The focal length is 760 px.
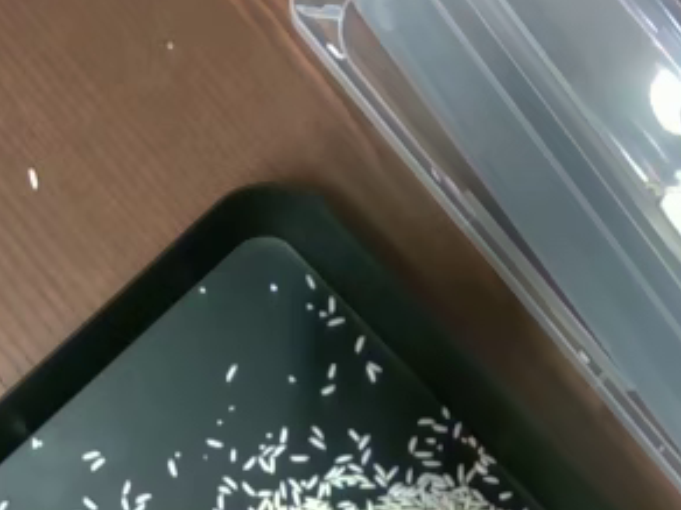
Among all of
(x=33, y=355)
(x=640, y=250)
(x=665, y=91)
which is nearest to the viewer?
(x=640, y=250)

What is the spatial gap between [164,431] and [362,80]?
0.526 ft

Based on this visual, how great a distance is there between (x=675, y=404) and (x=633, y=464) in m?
0.031

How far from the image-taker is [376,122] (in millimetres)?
314

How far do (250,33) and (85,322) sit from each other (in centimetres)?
13.5

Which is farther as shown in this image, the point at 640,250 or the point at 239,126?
the point at 239,126

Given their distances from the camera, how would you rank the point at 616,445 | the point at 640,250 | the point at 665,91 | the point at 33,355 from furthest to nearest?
the point at 665,91 → the point at 616,445 → the point at 33,355 → the point at 640,250

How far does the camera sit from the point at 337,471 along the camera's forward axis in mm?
282

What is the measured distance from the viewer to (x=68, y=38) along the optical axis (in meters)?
0.304

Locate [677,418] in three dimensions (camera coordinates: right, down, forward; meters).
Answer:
(0.134, 0.065, 0.298)

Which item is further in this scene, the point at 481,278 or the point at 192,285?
the point at 481,278

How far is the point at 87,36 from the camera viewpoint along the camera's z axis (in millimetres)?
305

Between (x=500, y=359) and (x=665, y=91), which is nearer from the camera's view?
(x=500, y=359)

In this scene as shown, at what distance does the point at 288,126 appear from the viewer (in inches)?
12.21

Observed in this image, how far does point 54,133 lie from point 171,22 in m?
0.065

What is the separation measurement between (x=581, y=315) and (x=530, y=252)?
3.2 cm

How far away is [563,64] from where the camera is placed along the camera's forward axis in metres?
0.335

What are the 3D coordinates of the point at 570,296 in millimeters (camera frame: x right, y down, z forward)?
(92, 17, 304)

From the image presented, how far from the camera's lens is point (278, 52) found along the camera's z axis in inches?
12.42

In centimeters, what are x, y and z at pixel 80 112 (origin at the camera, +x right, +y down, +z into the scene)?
(-10.1, -5.5, 29.9)

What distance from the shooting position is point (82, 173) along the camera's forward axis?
0.964ft

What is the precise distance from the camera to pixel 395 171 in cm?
31.3

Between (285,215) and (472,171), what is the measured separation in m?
0.078
